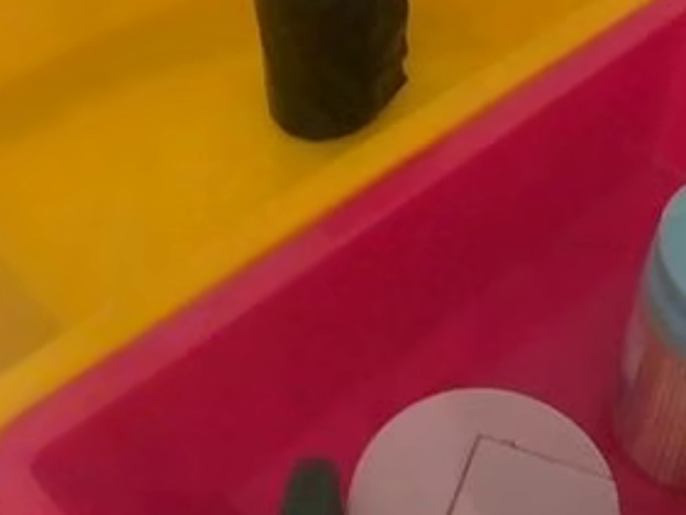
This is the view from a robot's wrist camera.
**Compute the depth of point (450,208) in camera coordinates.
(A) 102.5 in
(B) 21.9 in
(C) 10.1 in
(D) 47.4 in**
C

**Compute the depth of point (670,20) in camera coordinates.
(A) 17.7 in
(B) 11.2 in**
B

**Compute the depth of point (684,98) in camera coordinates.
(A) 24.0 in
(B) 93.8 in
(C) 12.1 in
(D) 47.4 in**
C

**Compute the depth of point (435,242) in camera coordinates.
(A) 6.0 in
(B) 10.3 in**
B

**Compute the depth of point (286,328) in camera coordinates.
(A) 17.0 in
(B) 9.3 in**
B

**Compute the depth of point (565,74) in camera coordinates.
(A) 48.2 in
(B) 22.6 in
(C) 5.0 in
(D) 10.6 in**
D

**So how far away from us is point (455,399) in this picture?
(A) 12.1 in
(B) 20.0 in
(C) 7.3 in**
C

